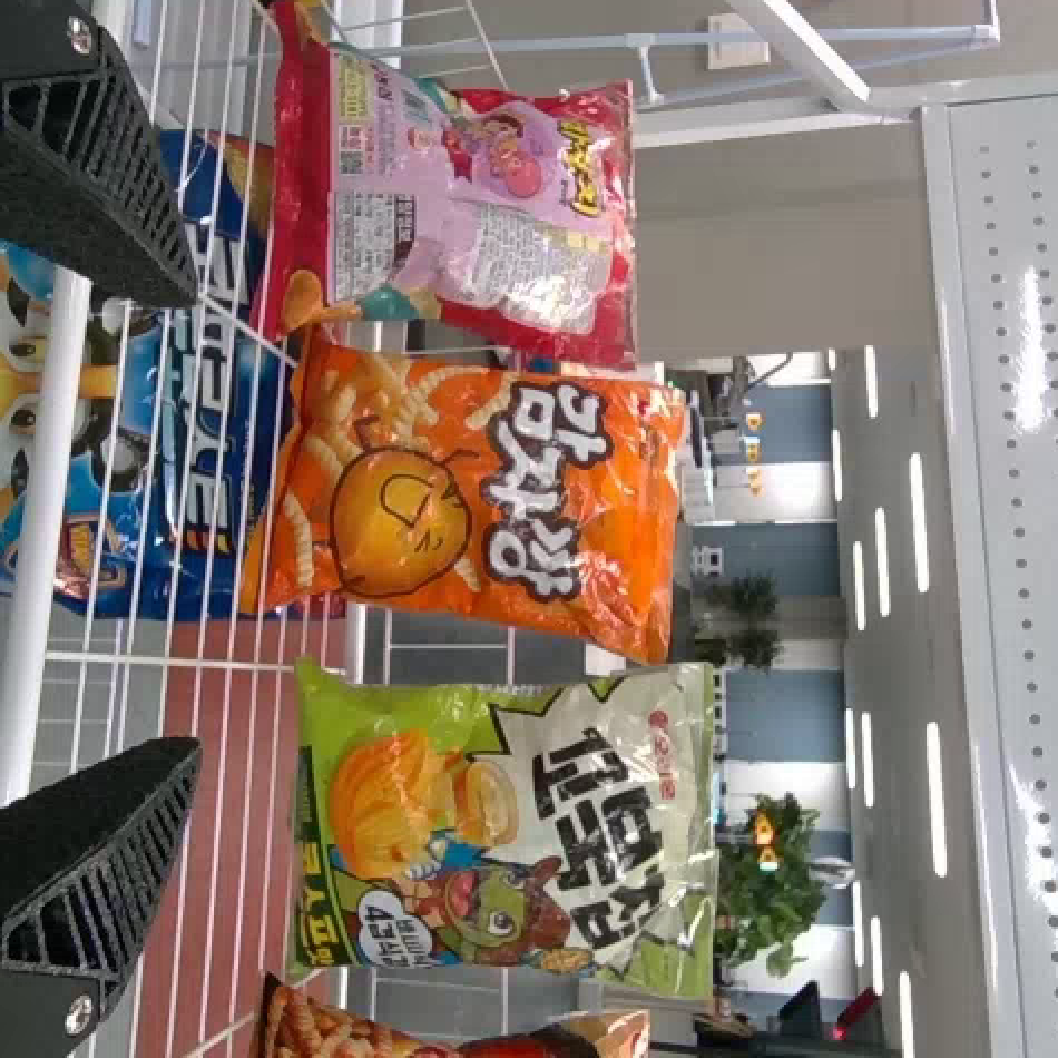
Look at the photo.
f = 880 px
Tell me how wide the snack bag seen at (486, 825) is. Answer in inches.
5.4 in
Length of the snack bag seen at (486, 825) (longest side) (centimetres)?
20.9 cm
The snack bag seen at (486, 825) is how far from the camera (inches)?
17.0 in
